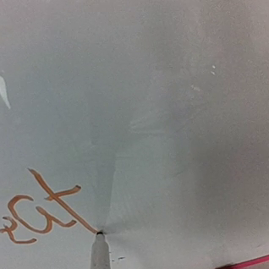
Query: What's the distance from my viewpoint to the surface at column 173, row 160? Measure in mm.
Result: Estimated at 109 millimeters.
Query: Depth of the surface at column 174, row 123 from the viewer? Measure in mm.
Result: Roughly 99 millimeters from the viewpoint.
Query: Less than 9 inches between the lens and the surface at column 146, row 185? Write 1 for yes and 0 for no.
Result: 1
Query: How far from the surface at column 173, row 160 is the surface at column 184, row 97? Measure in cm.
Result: Close to 2.8 centimeters.
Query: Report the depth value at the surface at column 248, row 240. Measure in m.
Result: The surface at column 248, row 240 sits about 0.149 meters away.
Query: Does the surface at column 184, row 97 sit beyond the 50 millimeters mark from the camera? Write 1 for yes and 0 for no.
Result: 1
